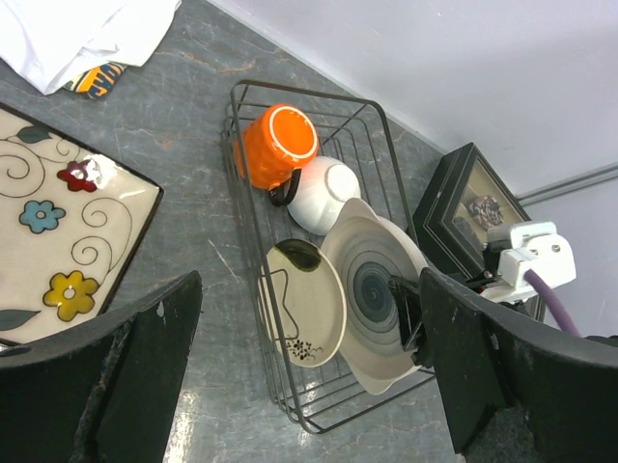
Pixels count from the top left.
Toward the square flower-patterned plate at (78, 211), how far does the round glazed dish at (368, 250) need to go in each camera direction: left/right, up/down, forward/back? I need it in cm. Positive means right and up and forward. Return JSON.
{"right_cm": -31.3, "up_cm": 4.2, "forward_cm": -1.9}
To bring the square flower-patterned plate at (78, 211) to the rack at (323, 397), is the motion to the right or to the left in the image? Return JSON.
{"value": "right"}
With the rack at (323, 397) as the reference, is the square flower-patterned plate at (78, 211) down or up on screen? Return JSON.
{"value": "up"}
